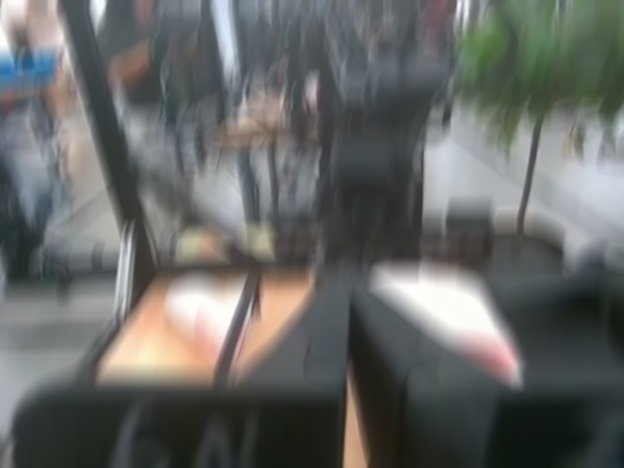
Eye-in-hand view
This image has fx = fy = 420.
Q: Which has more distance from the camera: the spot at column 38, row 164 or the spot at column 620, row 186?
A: The spot at column 620, row 186.
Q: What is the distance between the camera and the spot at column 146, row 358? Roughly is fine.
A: 59 centimetres.
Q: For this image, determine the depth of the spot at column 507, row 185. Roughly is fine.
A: 340 centimetres.
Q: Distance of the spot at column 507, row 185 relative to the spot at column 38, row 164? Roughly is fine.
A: 335 centimetres.
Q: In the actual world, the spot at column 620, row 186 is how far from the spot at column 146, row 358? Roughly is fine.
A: 383 centimetres.
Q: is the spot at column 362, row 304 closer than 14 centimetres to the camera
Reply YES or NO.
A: YES.
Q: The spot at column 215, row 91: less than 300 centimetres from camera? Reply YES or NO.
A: YES.
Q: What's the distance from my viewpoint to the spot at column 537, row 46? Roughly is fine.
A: 42 centimetres.
